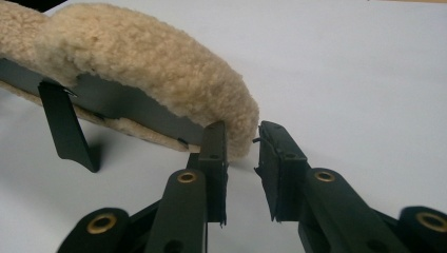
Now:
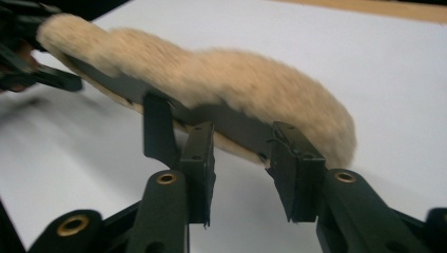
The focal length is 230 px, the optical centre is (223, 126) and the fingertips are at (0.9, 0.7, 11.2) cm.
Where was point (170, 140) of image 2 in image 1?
[79, 136]
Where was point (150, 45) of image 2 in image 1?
[3, 13]
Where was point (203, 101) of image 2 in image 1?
[69, 74]
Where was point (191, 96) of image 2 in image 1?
[51, 68]
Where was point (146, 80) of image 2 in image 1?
[7, 57]
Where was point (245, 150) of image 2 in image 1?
[166, 137]
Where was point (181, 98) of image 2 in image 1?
[50, 75]
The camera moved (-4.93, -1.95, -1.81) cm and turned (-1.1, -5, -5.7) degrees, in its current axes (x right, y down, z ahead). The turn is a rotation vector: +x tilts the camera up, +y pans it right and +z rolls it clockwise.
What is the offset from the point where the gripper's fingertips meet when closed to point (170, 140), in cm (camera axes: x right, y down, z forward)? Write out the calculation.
Match in image 1: (79, 136)
Lens distortion: small
Without the rotation = (79, 136) rotated by (1.1, 5, 5.7) degrees = (105, 119)
Disparity in x = 105 - 170 = -65 px
Pixels from centre = 105 - 223 = -118 px
Depth = (focal length * move right - pixels from centre * move ahead) / disparity = (230 * (-4.93) - (-118) * (-1.81)) / (-65) = (-1133.9 - 213.58) / (-65) = -1347.48 / (-65) = 20.7 cm
Right of the camera = (x - centre x) * depth / focal length = (170 - 223) * 20.7 / 230 = -4.8 cm
Down from the camera = (y - centre y) * depth / focal length = (140 - 126) * 20.7 / 230 = 1.3 cm
Offset = (right, down, depth) - fingertips = (-4.8, 1.3, 20.7) - (0.9, 0.7, 11.2) = (-5.7, 0.6, 9.5) cm
Between the fingers? no
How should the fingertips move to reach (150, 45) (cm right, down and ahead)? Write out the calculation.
Match in image 1: (3, 13)
Lens distortion: small
Without the rotation = (3, 13) rotated by (1.1, 5, 5.7) degrees = (48, -3)
Disparity in x = 48 - 150 = -102 px
Pixels from centre = 48 - 223 = -175 px
Depth = (focal length * move right - pixels from centre * move ahead) / disparity = (230 * (-4.93) - (-175) * (-1.81)) / (-102) = (-1133.9 - 316.75) / (-102) = -1450.65 / (-102) = 14.2 cm
Right of the camera = (x - centre x) * depth / focal length = (150 - 223) * 14.2 / 230 = -4.5 cm
Down from the camera = (y - centre y) * depth / focal length = (45 - 126) * 14.2 / 230 = -5.0 cm
Offset = (right, down, depth) - fingertips = (-4.5, -5.0, 14.2) - (0.9, 0.7, 11.2) = (-5.4, -5.7, 3.0) cm
Between the fingers? no
